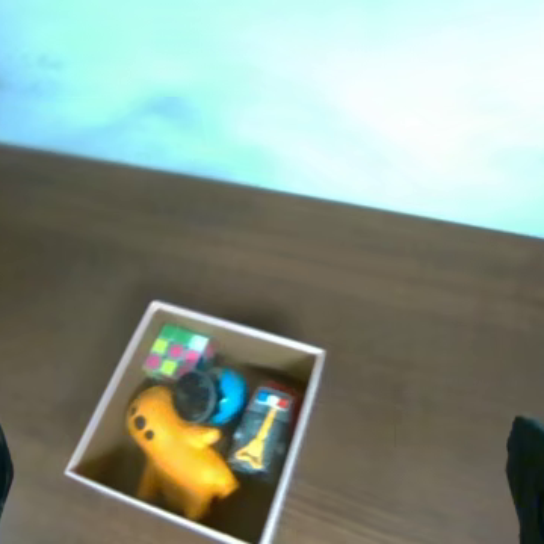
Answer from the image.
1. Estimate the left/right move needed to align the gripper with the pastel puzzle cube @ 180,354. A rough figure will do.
left: 7 cm
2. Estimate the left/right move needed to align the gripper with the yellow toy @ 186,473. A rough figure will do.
left: 6 cm
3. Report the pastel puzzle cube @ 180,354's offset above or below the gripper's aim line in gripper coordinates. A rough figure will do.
down: 23 cm
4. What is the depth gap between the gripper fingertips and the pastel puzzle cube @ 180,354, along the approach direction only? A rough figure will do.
37 cm
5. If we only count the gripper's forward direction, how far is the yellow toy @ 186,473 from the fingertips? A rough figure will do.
27 cm
